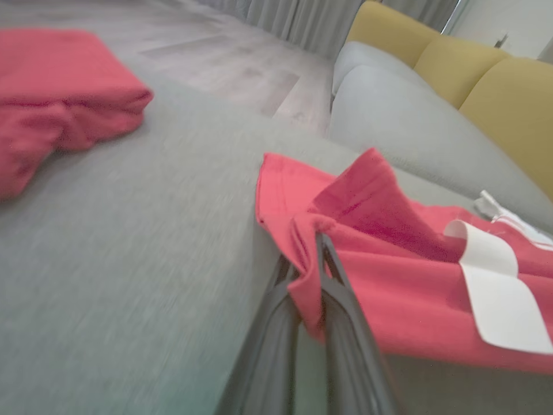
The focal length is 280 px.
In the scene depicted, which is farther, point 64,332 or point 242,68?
point 242,68

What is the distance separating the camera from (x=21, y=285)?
0.426ft

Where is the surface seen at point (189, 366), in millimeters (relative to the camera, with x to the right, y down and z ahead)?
(-37, 69, 122)

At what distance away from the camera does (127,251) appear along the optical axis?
15.5 centimetres

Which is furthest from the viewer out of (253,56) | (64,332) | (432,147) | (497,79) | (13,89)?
(253,56)

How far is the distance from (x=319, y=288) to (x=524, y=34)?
92.23 inches

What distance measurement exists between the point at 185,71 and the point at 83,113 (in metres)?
1.440

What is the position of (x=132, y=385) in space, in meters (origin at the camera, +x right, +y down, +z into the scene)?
(-0.057, 0.070, 0.113)

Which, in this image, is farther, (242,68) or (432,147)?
(242,68)

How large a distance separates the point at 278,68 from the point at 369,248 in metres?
2.235

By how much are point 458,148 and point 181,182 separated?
659 millimetres

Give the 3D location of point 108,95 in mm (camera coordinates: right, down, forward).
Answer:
(-119, -79, 215)

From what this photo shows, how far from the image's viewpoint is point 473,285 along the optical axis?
0.440 ft

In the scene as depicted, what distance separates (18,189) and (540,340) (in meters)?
0.272

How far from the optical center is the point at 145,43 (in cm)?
158.4

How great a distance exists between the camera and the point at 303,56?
288.5 cm

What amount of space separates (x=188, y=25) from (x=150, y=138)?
2.420 meters

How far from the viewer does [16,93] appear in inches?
6.82

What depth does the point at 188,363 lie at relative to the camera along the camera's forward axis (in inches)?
4.82

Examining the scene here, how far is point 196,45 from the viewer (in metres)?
1.876

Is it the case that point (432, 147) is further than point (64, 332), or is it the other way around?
point (432, 147)

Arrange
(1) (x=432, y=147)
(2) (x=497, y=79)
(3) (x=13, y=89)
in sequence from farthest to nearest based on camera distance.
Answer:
(2) (x=497, y=79), (1) (x=432, y=147), (3) (x=13, y=89)

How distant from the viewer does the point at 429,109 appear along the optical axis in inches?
34.30
